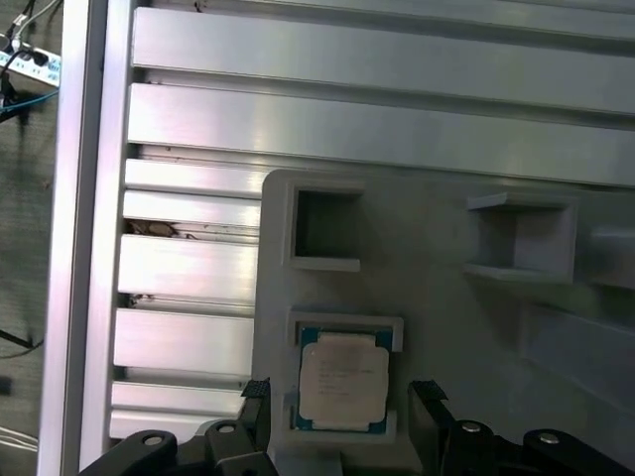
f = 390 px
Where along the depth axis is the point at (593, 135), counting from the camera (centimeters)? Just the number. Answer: 21.3
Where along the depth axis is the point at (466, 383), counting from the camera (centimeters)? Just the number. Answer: 20.9
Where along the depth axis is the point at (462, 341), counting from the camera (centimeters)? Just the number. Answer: 20.8
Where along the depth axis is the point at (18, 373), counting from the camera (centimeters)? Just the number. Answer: 102.4
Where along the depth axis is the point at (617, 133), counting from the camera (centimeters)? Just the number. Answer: 21.3
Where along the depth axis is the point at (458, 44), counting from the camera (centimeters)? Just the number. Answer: 20.8
